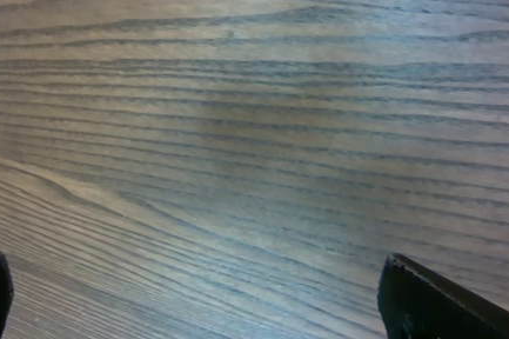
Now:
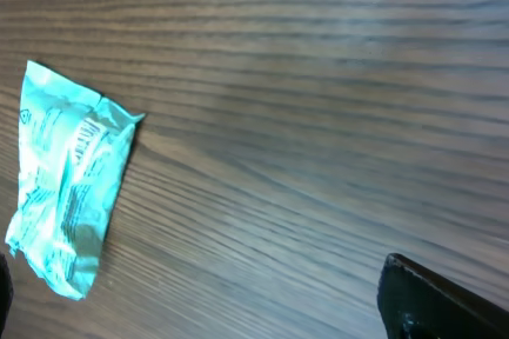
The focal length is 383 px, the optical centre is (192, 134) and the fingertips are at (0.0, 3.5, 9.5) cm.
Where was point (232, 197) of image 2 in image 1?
[142, 232]
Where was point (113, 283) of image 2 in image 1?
[39, 319]
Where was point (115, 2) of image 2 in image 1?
[40, 70]
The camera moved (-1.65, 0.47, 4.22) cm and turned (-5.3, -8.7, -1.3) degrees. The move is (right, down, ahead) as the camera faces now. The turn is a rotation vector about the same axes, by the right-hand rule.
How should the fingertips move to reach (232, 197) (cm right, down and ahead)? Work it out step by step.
In image 1: (142, 232)
Lens distortion: small
Without the rotation = (142, 232) rotated by (5.3, 8.7, 1.3) degrees = (199, 194)
Parallax in x = 199 - 232 = -33 px
Pixels from centre = 199 - 192 = 7 px
Depth = (focal length * move right - pixels from centre * move ahead) / parallax = (383 * (-1.65) - 7 * 4.22) / (-33) = (-631.95 - 29.54) / (-33) = -661.49 / (-33) = 20.0 cm
Right of the camera = (x - centre x) * depth / focal length = (232 - 192) * 20.0 / 383 = 2.1 cm
Down from the camera = (y - centre y) * depth / focal length = (197 - 134) * 20.0 / 383 = 3.3 cm
Offset = (right, down, depth) - fingertips = (2.1, 3.3, 20.0) - (0.0, 3.5, 9.5) = (2.1, -0.2, 10.5) cm
Between the fingers? no
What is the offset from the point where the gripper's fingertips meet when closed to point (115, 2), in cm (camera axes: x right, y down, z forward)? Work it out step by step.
In image 1: (40, 70)
Lens distortion: small
Without the rotation = (40, 70) rotated by (5.3, 8.7, 1.3) degrees = (104, 34)
Parallax in y = 34 - 2 = 32 px
Pixels from centre = 34 - 134 = -100 px
Depth = (focal length * move down - pixels from centre * move ahead) / parallax = (383 * 0.47 - (-100) * 4.22) / 32 = (180.01 - (-422)) / 32 = 602.01 / 32 = 18.8 cm
Right of the camera = (x - centre x) * depth / focal length = (115 - 192) * 18.8 / 383 = -3.8 cm
Down from the camera = (y - centre y) * depth / focal length = (2 - 134) * 18.8 / 383 = -6.5 cm
Offset = (right, down, depth) - fingertips = (-3.8, -6.5, 18.8) - (0.0, 3.5, 9.5) = (-3.8, -10.0, 9.3) cm
Between the fingers? no
